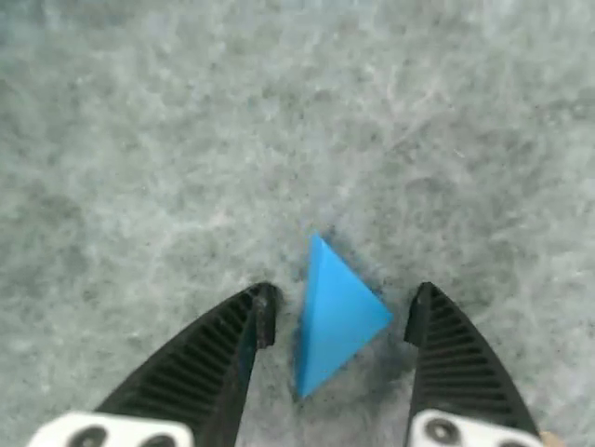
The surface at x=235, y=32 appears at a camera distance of 10 cm.
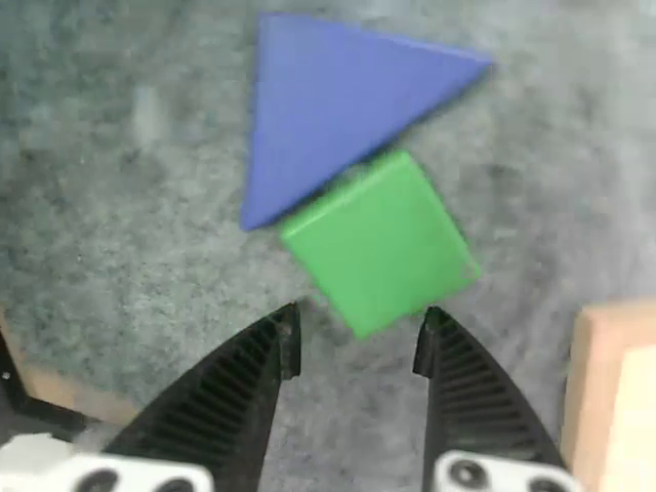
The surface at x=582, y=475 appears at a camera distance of 14 cm.
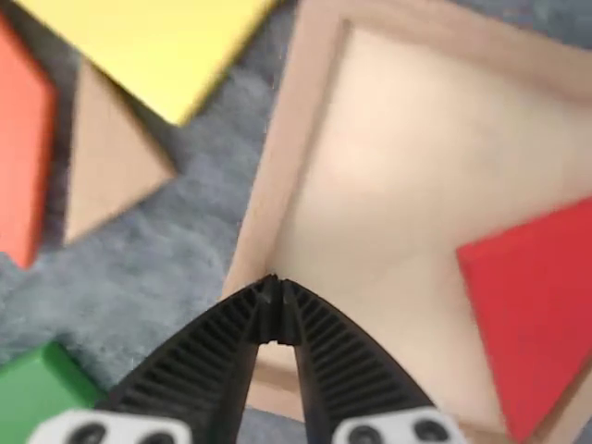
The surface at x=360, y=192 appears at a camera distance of 12 cm.
